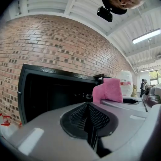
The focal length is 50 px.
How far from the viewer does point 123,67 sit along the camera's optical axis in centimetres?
124.6

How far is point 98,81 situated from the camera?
236mm

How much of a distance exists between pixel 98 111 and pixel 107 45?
150.3 centimetres

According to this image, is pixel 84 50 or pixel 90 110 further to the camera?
pixel 84 50

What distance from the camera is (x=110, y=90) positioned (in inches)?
3.72

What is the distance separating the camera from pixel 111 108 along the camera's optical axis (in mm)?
63

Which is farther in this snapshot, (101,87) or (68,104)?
(68,104)

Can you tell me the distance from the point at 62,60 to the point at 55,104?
1.568 feet

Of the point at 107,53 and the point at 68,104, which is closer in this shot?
the point at 68,104

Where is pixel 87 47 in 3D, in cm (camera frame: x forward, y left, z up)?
(69.4, -9.8, 56.0)

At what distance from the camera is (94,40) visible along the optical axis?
2.575 ft

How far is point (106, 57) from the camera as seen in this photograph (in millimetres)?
861

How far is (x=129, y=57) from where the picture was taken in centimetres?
175.1

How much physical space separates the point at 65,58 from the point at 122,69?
1.687 m

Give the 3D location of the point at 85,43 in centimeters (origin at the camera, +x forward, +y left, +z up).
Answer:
(68.9, -6.4, 63.6)

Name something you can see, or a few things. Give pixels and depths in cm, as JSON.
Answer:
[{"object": "fridge", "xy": [50, 91], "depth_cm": 41.8}]

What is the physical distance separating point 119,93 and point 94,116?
0.237ft

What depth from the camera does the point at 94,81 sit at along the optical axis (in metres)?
0.230
